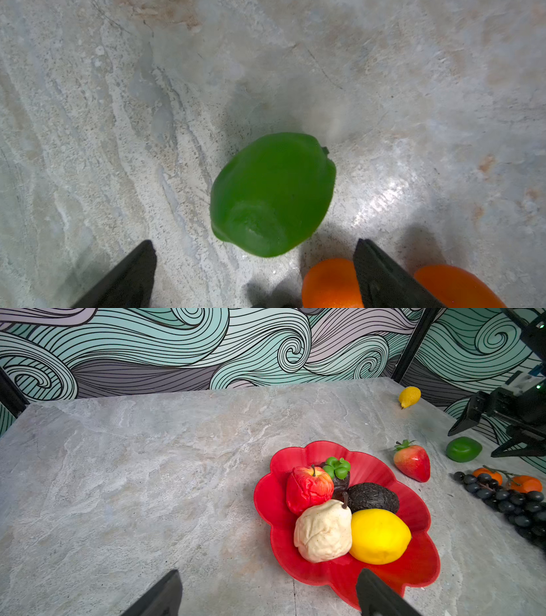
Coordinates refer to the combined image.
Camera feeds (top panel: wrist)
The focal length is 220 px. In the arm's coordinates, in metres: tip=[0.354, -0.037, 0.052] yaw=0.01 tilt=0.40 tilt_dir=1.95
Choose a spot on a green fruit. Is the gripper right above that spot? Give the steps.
Green fruit: pixel (273, 194)
Where the gripper would land: (253, 248)
Error right in the picture: about 0.009 m
Error up in the picture: about 0.023 m
Picture right, in the arm's axes = (cos(yaw), sin(yaw)) = (cos(0.01), sin(0.01)) = (1.000, 0.010)
Picture up, in the arm's axes = (-sin(yaw), cos(yaw)) = (-0.010, 1.000)
Move = error right * picture right + error up * picture up = 0.009 * (1.000, 0.010) + 0.023 * (-0.010, 1.000) = (0.009, 0.023) m
Target = tip + move = (0.354, -0.037) + (0.009, 0.023) = (0.363, -0.014) m
Distance to move = sqrt(0.009^2 + 0.023^2) = 0.025 m
Lined up (within 0.02 m)? 0.025 >= 0.02, so no
